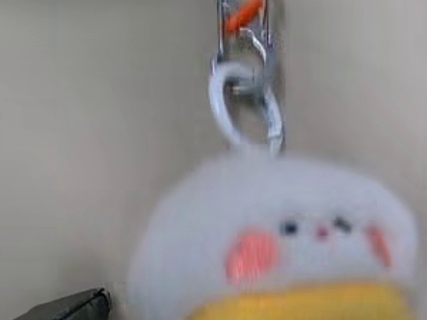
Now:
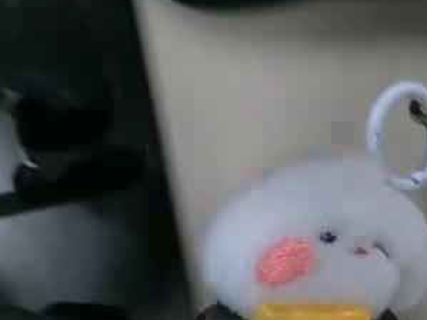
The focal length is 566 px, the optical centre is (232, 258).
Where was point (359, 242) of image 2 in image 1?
moved
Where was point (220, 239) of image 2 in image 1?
moved
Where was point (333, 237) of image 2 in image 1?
moved
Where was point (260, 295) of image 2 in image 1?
moved
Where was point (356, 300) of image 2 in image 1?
moved
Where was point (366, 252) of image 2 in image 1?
moved
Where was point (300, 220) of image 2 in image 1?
moved
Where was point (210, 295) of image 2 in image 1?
moved
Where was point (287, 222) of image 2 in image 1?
moved
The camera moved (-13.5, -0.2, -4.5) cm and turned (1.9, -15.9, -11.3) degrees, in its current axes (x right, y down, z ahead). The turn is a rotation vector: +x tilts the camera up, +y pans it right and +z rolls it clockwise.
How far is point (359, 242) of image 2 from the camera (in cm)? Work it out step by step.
In image 1: it moved, so can't triangulate
Depth ≈ 8.0 cm
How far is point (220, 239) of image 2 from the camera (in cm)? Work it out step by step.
In image 1: it moved, so can't triangulate
Depth ≈ 8.4 cm
